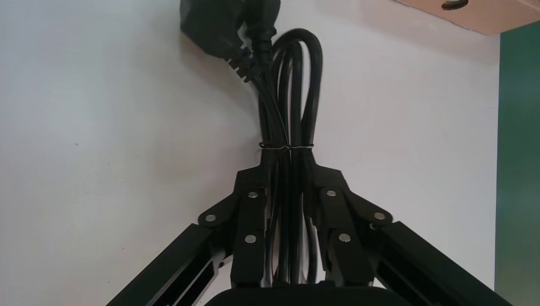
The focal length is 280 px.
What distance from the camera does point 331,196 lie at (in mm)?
109

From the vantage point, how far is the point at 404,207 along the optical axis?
9.76 inches

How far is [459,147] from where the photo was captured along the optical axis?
0.28m

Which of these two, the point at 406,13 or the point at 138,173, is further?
the point at 406,13

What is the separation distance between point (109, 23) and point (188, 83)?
0.05 meters

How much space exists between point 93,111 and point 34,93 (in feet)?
0.08

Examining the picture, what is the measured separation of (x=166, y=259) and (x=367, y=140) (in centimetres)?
19.0

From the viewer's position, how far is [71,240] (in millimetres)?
140

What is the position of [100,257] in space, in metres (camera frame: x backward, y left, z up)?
(-0.145, 0.091, -0.054)

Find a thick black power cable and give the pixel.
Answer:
(290,89)

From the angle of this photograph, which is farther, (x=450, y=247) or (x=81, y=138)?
(x=450, y=247)

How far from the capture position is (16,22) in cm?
13.1

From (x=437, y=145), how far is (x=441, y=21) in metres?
0.12

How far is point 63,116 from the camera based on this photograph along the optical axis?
0.455ft

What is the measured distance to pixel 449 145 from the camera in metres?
0.28

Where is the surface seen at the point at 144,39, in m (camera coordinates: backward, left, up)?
(-0.155, 0.071, 0.065)

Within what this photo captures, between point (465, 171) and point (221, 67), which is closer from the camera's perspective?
point (221, 67)

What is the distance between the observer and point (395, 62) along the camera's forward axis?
0.24 m
